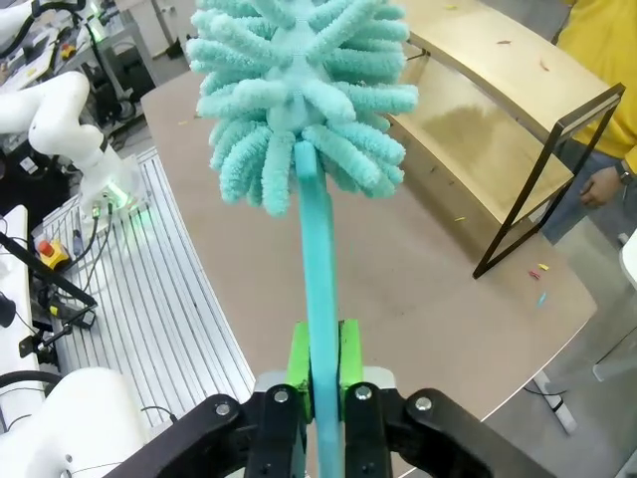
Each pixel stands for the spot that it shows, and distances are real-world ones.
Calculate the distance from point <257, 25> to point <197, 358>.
741 millimeters.
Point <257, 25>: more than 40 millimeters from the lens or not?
Yes.
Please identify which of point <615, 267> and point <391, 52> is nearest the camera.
Point <391, 52>.
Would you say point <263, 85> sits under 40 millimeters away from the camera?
No.
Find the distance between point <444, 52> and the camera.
381 millimeters.
